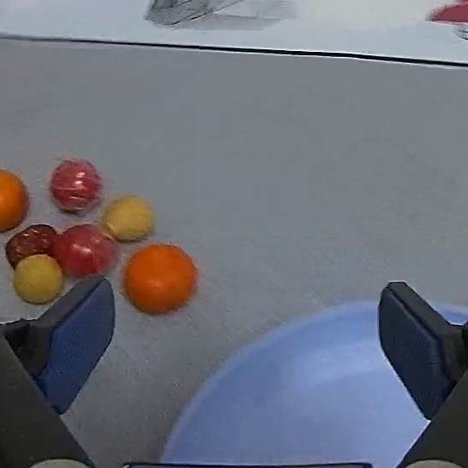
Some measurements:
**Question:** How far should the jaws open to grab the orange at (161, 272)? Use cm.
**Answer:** I'd estimate 3.7 centimetres.

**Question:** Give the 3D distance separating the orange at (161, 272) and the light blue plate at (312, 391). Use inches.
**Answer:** approx 3.7 inches

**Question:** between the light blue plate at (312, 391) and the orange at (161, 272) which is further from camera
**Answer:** The orange sits farther back.

